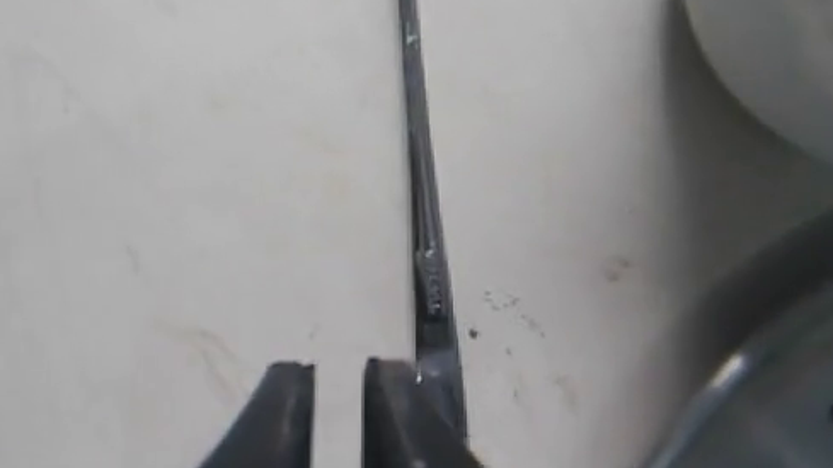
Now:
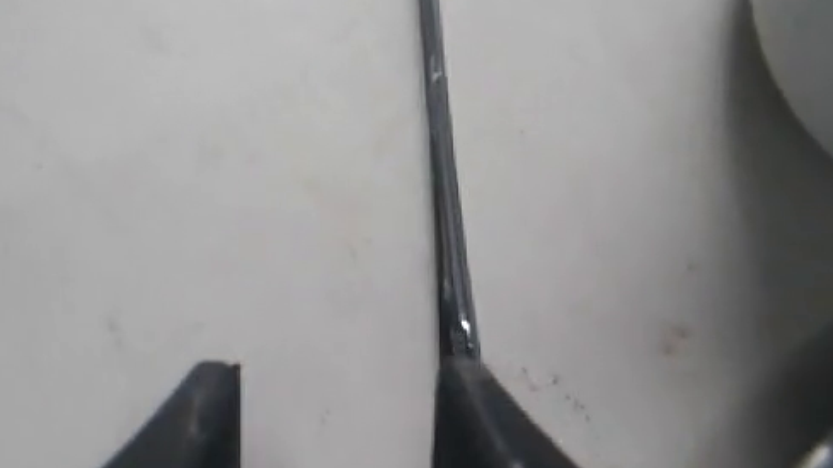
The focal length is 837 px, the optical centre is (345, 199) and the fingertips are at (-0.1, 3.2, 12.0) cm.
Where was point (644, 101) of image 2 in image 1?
[591, 65]
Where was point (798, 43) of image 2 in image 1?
[716, 9]
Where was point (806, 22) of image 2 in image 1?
out of view
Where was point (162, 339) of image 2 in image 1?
[174, 265]
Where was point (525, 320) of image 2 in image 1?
[489, 250]
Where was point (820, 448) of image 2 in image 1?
[734, 357]
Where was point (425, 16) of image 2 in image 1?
out of view
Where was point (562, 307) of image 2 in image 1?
[521, 239]
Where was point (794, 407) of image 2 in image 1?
[720, 321]
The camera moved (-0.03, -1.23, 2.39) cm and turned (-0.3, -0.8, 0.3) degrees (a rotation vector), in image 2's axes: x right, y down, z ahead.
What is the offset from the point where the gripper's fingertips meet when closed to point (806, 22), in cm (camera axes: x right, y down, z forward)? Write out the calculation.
In image 1: out of view, so can't triangulate
Estimated depth ≈ 12.3 cm
Right of the camera = (x − centre x) × depth ÷ focal length = (806 − 345) × 12.3 ÷ 837 = 6.8 cm
Down from the camera = (y − centre y) × depth ÷ focal length = (22 − 199) × 12.3 ÷ 837 = -2.6 cm
Offset = (right, down, depth) − fingertips = (6.8, -2.6, 12.3) − (-0.1, 3.2, 12.0) = (6.9, -5.8, 0.3) cm
Between the fingers? no
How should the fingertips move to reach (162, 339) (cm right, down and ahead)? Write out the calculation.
In image 1: (174, 265)
Lens distortion: small
Corrected for the turn = (174, 265) rotated by (0.3, 0.8, -0.3) degrees = (187, 261)
Parallax in y = 261 − 339 = -78 px
Pixels from centre = 261 − 199 = 62 px
Depth = (focal length × move down − pixels from centre × move ahead) ÷ parallax = (837 × (-1.23) − 62 × 2.39) ÷ (-78) = (-1029.51 − 148.18) ÷ (-78) = -1177.69 ÷ (-78) = 15.1 cm
Right of the camera = (x − centre x) × depth ÷ focal length = (162 − 345) × 15.1 ÷ 837 = -3.3 cm
Down from the camera = (y − centre y) × depth ÷ focal length = (339 − 199) × 15.1 ÷ 837 = 2.5 cm
Offset = (right, down, depth) − fingertips = (-3.3, 2.5, 15.1) − (-0.1, 3.2, 12.0) = (-3.2, -0.7, 3.1) cm
Between the fingers? no
